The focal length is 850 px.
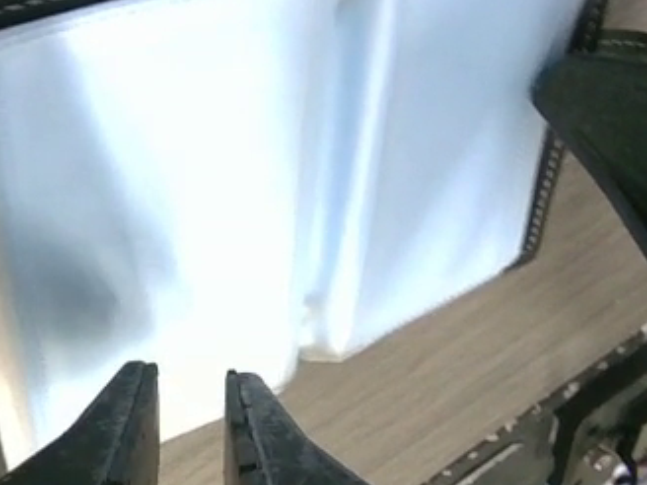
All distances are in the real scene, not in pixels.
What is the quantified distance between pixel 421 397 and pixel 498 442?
0.230 feet

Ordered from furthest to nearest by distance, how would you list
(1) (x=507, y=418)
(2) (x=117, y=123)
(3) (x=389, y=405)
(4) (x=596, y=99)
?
(1) (x=507, y=418) → (3) (x=389, y=405) → (4) (x=596, y=99) → (2) (x=117, y=123)

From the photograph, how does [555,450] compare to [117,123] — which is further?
[555,450]

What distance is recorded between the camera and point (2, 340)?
0.14 meters

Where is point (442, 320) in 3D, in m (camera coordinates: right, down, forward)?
(0.032, 0.022, 0.243)

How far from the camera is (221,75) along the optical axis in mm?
136

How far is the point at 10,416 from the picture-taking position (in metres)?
0.15

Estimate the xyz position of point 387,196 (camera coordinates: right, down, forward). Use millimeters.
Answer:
(12, -9, 179)

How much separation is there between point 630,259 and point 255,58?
19.8cm

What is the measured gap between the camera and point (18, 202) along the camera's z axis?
124 mm

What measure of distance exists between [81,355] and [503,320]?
0.15 meters

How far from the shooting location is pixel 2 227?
4.90 inches

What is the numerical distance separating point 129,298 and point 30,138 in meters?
0.04

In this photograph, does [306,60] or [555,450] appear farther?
[555,450]

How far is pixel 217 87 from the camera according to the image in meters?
0.14

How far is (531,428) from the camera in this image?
32.8cm

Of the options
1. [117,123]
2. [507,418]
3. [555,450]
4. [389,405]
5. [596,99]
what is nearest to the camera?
[117,123]

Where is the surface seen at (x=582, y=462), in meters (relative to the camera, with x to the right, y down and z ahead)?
(0.104, 0.091, 0.363)

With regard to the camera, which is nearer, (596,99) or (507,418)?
(596,99)

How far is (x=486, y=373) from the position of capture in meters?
0.28

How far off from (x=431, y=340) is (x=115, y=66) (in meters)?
0.15

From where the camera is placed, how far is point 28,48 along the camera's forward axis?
4.42 inches

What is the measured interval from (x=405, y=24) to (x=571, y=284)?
151 millimetres
